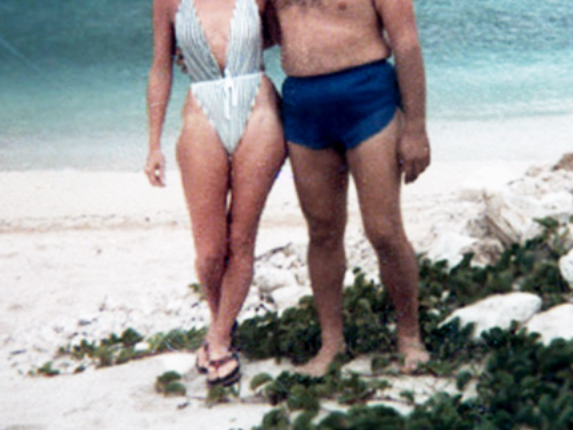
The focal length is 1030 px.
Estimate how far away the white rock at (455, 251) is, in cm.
601.2
